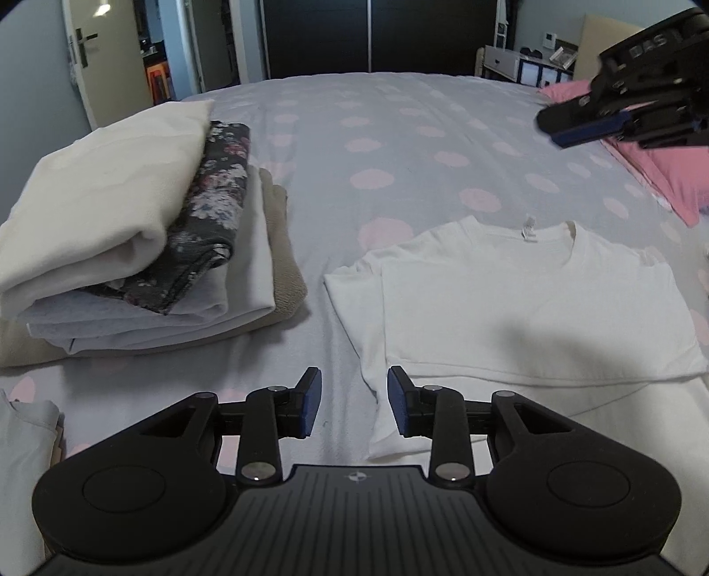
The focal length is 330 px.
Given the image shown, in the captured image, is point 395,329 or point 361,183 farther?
point 361,183

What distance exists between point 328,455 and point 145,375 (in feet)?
0.671

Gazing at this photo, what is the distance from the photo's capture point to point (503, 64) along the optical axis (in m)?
1.367

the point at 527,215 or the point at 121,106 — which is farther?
the point at 121,106

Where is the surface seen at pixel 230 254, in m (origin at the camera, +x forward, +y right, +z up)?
(0.216, -0.087, 0.032)

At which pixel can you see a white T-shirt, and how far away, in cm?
(523,301), 34.3 cm

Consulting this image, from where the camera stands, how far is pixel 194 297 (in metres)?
0.232

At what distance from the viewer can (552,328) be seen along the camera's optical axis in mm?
319

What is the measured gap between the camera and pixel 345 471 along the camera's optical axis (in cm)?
6.3

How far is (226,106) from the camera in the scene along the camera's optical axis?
2.929 ft

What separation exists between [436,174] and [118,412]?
1.872 ft

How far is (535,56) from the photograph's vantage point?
134.8 cm

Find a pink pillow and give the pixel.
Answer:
(665,168)

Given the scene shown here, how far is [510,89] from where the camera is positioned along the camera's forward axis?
1075 millimetres

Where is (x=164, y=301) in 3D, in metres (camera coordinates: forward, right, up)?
(0.191, -0.125, 0.000)

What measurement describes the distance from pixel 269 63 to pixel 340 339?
2308 mm

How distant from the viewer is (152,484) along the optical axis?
5.0 centimetres

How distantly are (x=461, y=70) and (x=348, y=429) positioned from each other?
8.067 feet

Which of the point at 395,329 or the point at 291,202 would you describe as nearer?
the point at 395,329
